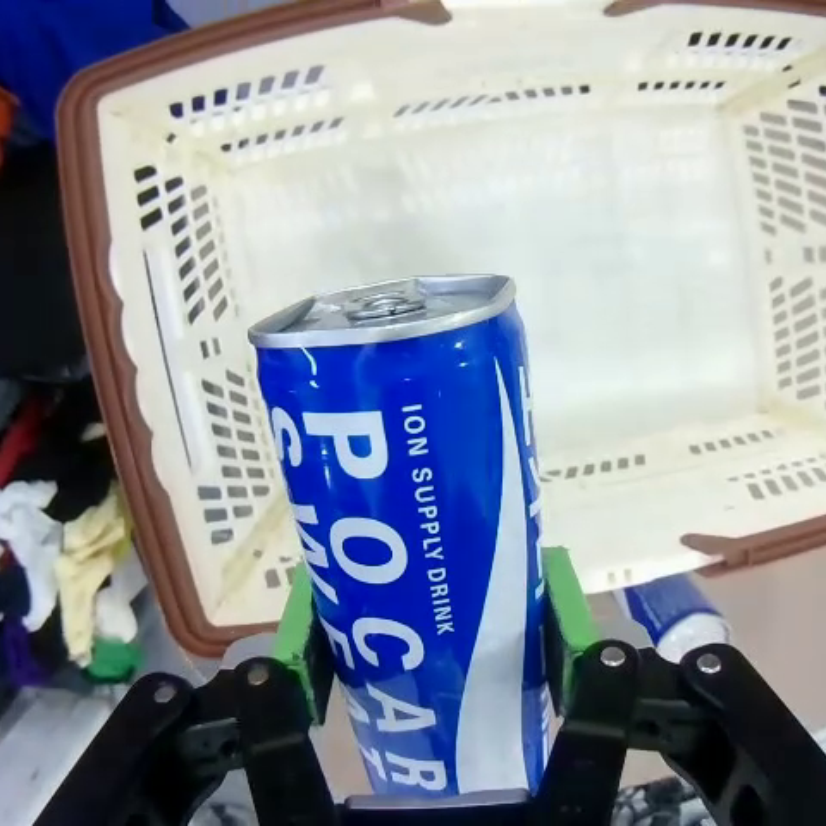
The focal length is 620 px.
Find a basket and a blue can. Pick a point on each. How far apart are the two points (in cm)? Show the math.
Basket: at (702, 181), depth ≈ 39.3 cm
Blue can: at (396, 379), depth ≈ 9.5 cm
Difference across the image ≈ 27.6 cm
Depth difference = 39.3 - 9.5 = 29.8 cm
Distance = √(difference across the image² + depth difference²) = √(27.6² + 29.8²) = 40.6 cm
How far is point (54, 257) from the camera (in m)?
0.892
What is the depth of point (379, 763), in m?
0.127
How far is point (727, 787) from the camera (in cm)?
8.2
